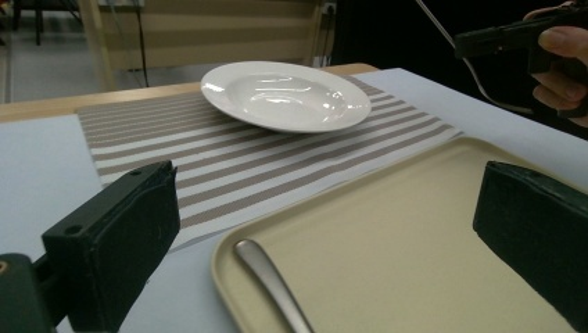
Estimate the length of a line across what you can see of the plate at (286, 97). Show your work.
Physical span: about 20.2 cm
Edge pixels: (202, 89), (369, 105)
Span in the image = sqrt((369 - 202)^2 + (105 - 89)^2) = 168 px
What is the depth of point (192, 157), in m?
0.297
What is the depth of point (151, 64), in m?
1.426
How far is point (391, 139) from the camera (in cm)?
38.7
